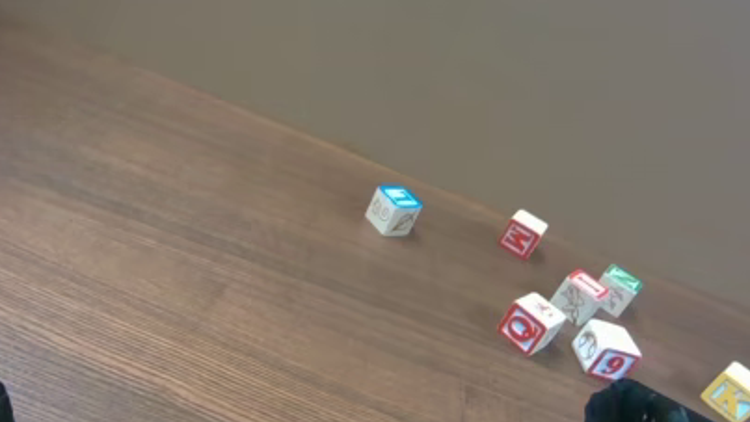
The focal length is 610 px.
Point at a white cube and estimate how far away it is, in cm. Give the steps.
Position in the image: (605, 348)
Endpoints: (585, 370), (626, 330)
Size in the image = √((626 - 585)² + (370 - 330)²) = 57 px
Physical size ≈ 4.3 cm
Distance from the camera = focal length · physical size / size in the image = 610 · 4.3 / 57 = 46.0 cm
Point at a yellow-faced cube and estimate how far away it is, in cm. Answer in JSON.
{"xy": [739, 391], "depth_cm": 43.7}
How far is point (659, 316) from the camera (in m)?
0.549
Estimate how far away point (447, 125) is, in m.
0.605
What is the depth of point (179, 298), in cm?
35.8
